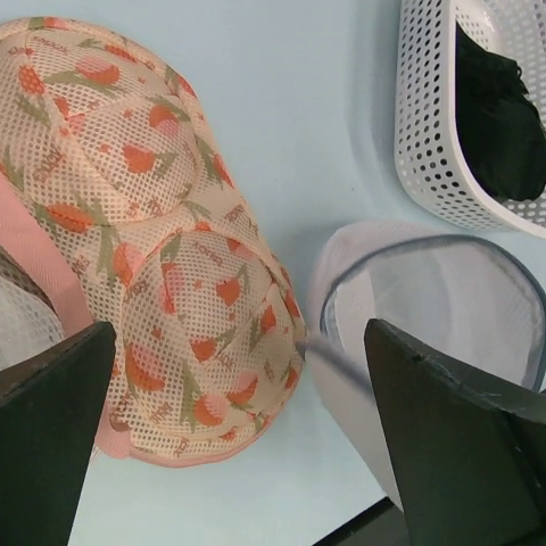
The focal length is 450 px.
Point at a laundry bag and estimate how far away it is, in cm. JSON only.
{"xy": [61, 133], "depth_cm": 23.9}
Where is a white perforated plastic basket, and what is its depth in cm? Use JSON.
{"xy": [534, 33], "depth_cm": 55.9}
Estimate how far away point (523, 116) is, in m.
0.464
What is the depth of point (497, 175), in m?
0.454
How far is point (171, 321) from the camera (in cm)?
25.7
